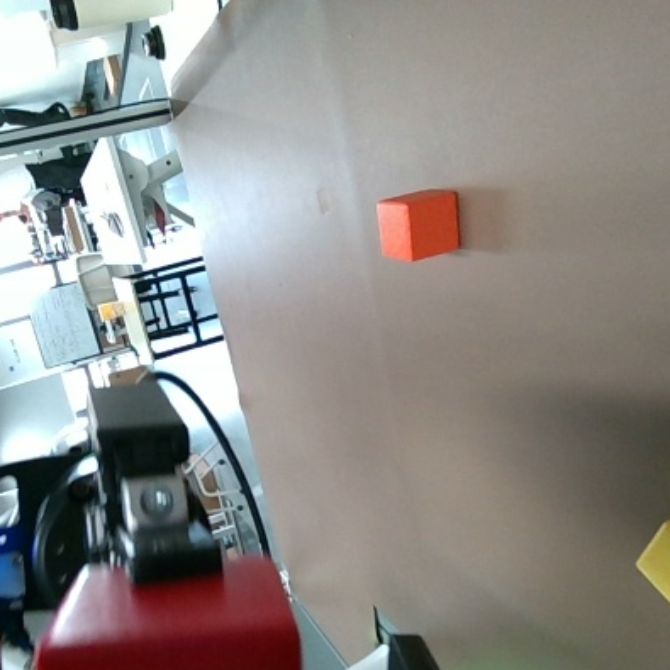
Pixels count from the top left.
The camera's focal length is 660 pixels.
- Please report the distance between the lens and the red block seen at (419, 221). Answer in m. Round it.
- 0.53 meters.
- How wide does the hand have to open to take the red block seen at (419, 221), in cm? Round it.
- 6 centimeters.
